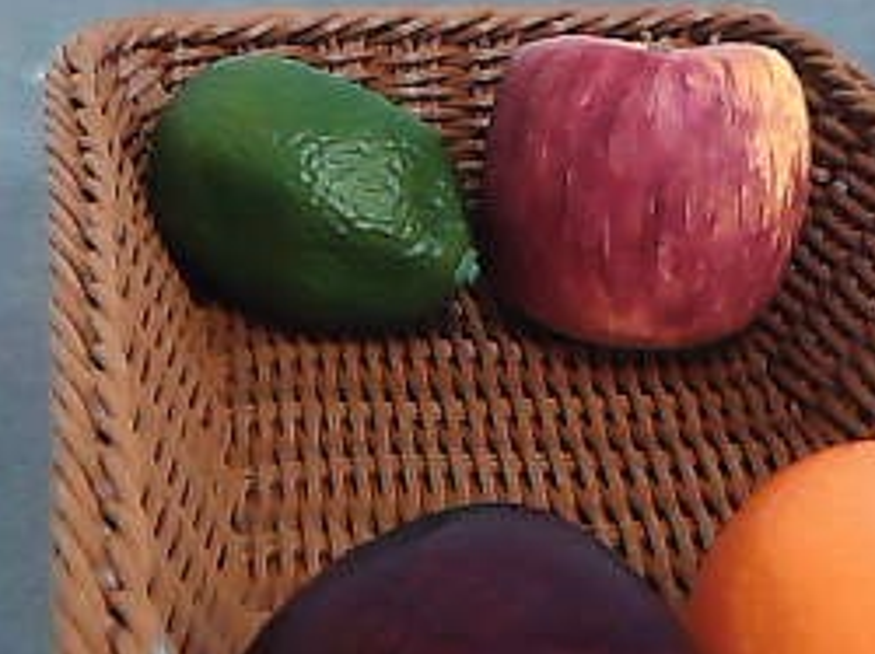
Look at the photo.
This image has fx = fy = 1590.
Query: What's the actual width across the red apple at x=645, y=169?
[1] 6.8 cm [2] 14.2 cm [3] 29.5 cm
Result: 1
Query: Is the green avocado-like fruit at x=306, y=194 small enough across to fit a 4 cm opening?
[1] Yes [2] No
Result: 2
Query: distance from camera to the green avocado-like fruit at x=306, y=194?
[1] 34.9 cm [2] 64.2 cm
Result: 1
